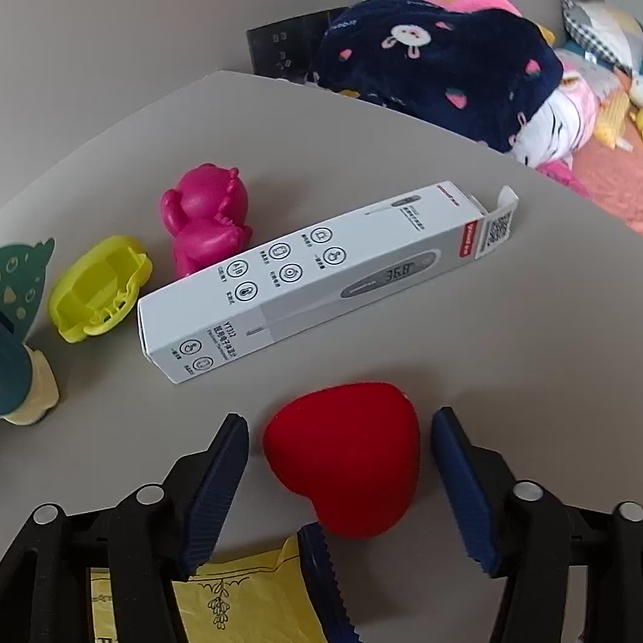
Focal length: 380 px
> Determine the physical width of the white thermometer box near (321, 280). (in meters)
approx. 0.04 meters
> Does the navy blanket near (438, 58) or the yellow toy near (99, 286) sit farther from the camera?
the navy blanket
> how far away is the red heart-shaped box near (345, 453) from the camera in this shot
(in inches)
approx. 4 inches
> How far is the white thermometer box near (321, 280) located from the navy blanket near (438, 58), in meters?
approx. 0.32 meters
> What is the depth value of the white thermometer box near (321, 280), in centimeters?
approx. 13 centimeters
